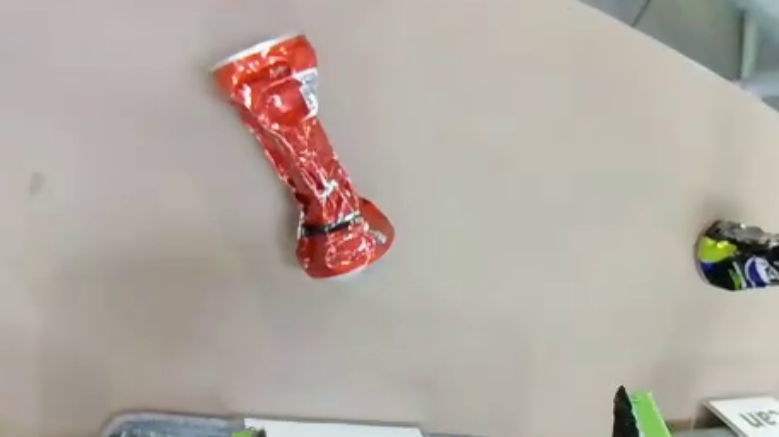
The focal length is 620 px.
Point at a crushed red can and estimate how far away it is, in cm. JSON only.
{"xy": [267, 79], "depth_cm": 27.3}
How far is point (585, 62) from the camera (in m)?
0.40
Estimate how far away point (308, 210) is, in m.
0.30
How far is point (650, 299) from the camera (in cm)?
45.1
